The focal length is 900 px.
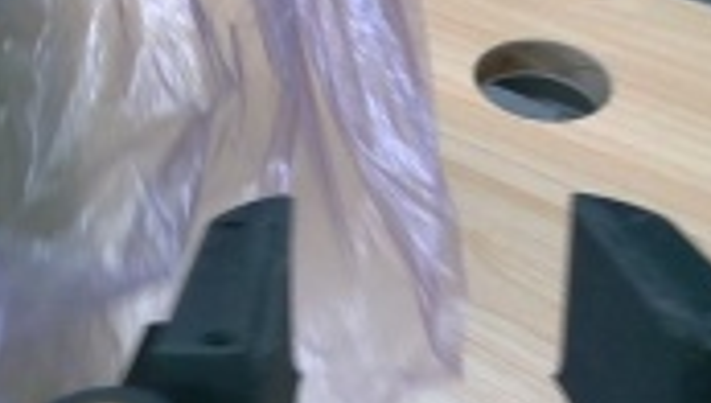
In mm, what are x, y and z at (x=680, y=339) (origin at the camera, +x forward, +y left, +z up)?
(73, -27, -11)

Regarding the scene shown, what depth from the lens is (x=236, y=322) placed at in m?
0.075

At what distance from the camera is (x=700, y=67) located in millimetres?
331

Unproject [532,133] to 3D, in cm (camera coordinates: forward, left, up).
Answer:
(30.3, -6.0, 2.3)

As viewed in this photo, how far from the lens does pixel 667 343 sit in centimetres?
7.5

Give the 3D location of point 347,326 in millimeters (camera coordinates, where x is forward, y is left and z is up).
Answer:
(238, 2, -33)

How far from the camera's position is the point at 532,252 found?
10.40 inches

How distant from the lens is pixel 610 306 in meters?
0.088

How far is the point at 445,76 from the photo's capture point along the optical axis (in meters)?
0.325

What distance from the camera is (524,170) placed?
28.9 centimetres

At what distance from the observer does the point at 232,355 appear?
2.77 inches

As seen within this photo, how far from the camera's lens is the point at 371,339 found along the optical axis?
0.780 ft
